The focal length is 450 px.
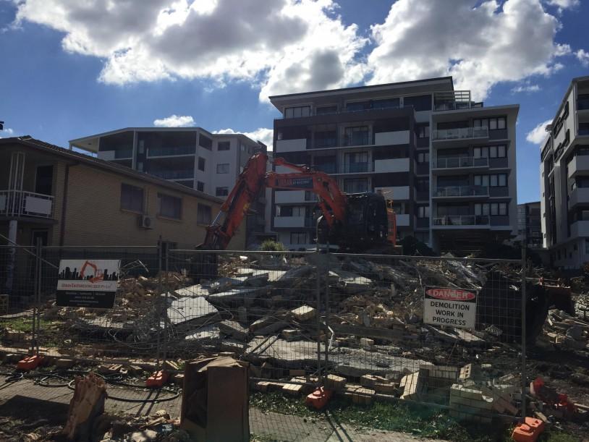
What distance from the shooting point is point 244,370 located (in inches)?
192

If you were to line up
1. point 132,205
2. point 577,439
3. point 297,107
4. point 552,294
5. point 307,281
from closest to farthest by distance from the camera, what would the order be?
point 577,439 < point 307,281 < point 552,294 < point 132,205 < point 297,107

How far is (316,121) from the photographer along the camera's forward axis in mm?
44656

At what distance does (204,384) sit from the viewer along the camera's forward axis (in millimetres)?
4863

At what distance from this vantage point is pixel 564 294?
1320cm

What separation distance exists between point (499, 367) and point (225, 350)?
4.59 meters

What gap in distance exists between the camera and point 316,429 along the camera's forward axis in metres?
5.28

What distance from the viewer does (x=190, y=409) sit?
484cm

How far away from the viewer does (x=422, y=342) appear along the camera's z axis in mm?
7934

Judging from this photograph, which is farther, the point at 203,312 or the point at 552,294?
the point at 552,294

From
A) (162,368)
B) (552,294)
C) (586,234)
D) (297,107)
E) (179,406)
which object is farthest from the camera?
(297,107)

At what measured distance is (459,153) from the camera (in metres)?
42.5

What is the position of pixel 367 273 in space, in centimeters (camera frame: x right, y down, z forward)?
(149, 108, 925)

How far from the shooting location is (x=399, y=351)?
7781mm

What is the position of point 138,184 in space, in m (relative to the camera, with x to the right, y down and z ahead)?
(-7.84, -1.86, 22.77)

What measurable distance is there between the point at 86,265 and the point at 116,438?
3613mm

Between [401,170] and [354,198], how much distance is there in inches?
929

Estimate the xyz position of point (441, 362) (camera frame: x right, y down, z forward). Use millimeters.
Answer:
(2439, 2349, 7500)

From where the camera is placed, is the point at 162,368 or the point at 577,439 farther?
the point at 162,368

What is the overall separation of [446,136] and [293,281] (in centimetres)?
3645

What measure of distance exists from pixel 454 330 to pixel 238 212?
9524mm

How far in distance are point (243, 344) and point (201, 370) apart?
2.58 meters

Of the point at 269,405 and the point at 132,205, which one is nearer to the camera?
the point at 269,405
